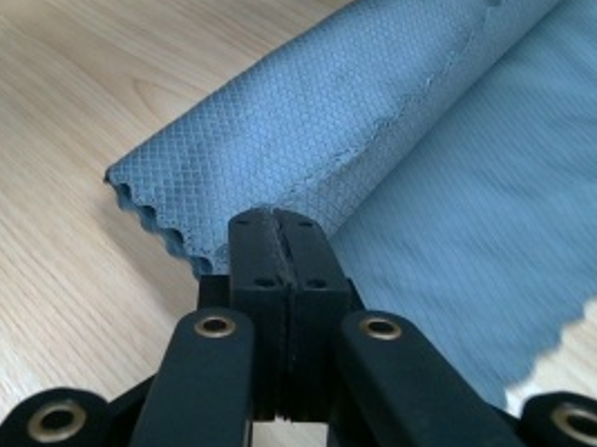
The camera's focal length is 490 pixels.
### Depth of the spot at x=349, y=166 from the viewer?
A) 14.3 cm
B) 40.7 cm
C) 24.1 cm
A

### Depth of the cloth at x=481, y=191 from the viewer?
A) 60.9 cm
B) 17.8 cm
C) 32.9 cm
B

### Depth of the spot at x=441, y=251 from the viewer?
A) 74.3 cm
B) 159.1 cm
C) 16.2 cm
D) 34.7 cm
C

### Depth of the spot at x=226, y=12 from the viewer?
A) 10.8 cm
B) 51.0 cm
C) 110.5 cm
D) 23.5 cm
D

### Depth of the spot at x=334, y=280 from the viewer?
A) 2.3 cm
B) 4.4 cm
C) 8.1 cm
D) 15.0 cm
C

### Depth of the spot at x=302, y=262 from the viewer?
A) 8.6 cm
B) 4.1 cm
A

